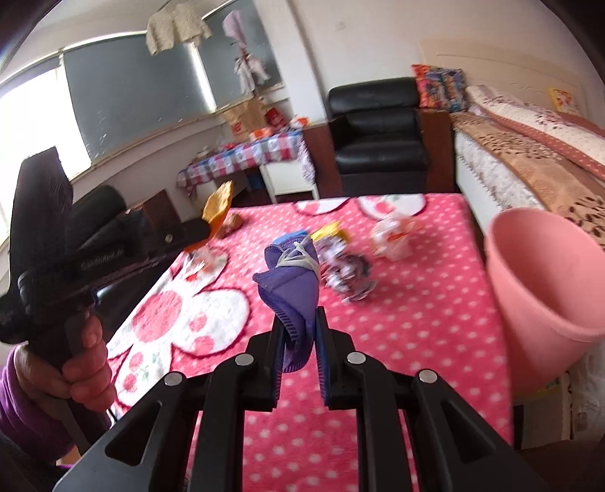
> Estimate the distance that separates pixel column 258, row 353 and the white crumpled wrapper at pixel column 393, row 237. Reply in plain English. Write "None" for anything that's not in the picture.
Somewhere around 8.3 inches.
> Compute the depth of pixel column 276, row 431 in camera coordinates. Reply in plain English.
5.7 inches from the camera.
